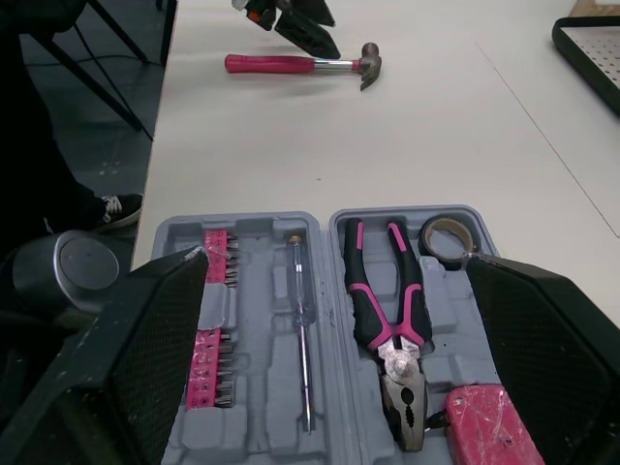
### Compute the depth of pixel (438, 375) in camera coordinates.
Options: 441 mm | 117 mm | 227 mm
227 mm

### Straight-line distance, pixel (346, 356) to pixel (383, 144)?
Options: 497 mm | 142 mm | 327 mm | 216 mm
216 mm

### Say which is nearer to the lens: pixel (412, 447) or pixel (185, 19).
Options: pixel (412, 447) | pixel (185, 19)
pixel (412, 447)

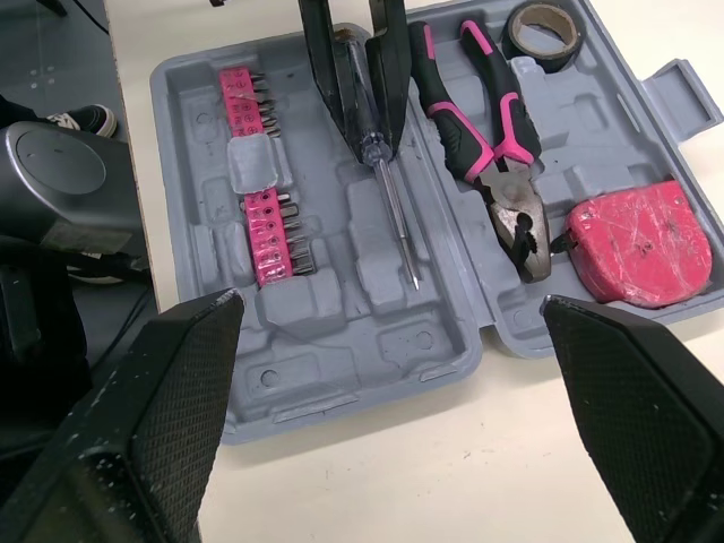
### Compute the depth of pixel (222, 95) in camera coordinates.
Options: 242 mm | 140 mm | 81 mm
242 mm

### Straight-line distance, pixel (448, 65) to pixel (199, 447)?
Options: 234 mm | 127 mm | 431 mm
234 mm

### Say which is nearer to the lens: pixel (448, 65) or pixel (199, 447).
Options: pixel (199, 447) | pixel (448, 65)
pixel (199, 447)

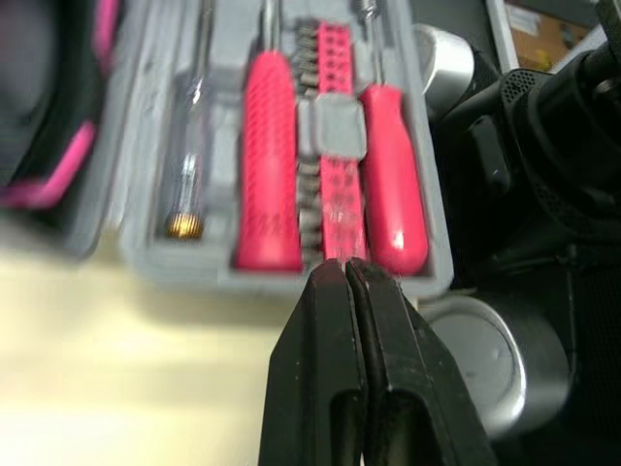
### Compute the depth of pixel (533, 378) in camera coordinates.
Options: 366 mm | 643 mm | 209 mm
209 mm

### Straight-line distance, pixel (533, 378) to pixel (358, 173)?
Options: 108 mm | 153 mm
153 mm

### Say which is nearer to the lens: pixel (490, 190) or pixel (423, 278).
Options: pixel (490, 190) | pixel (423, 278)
pixel (423, 278)

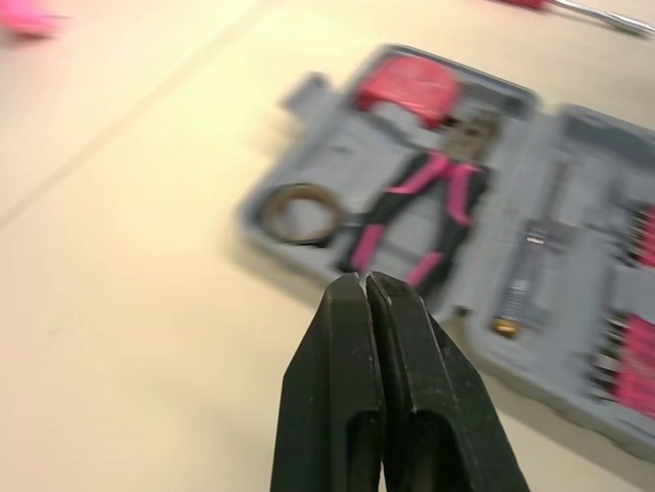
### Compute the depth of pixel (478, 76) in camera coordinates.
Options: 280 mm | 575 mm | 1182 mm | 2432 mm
280 mm

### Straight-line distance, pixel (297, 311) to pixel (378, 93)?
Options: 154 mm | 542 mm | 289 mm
154 mm

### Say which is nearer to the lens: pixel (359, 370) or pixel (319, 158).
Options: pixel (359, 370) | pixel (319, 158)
pixel (359, 370)

